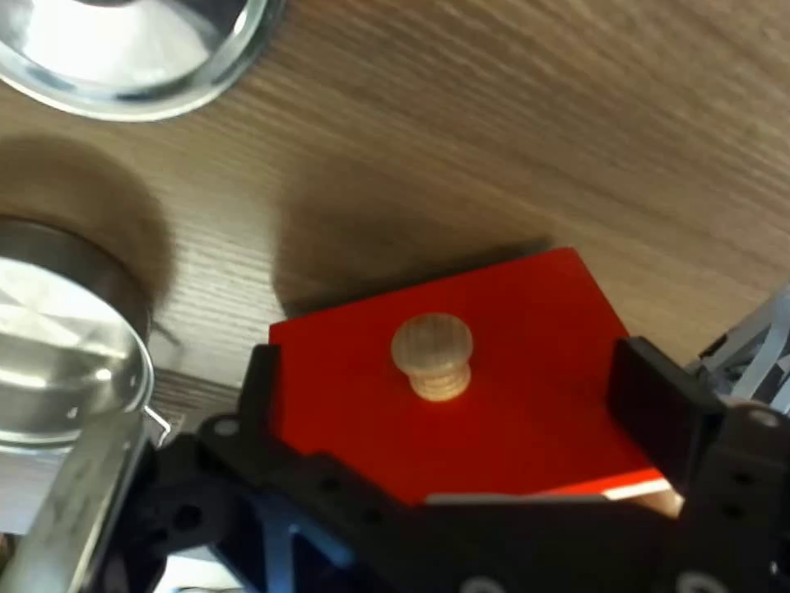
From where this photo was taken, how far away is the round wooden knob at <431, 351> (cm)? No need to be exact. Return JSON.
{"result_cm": 18}
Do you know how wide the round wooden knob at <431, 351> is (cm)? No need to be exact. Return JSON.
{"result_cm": 2}
